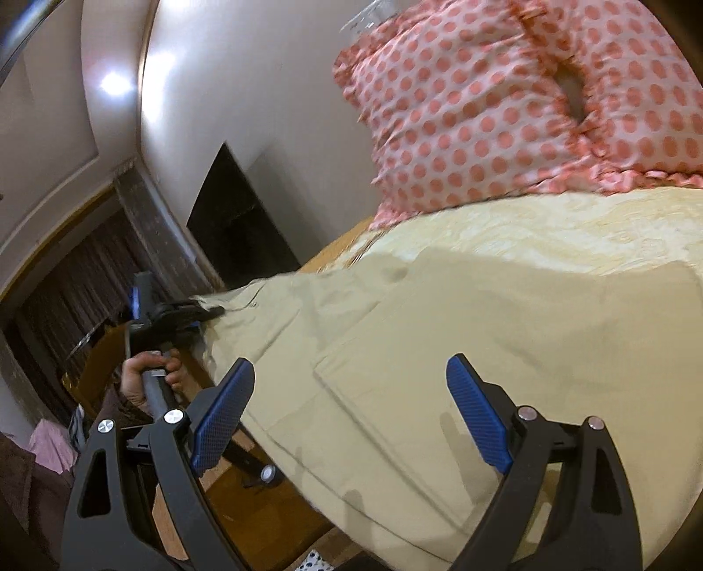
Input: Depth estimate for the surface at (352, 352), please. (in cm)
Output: 25.9 cm
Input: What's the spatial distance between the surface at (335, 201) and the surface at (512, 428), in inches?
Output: 36.3 in
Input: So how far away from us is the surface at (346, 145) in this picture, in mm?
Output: 729 mm
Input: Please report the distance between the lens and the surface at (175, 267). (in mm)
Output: 3023 mm
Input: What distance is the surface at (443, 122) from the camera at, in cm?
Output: 39.6 cm
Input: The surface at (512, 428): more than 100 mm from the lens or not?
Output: no
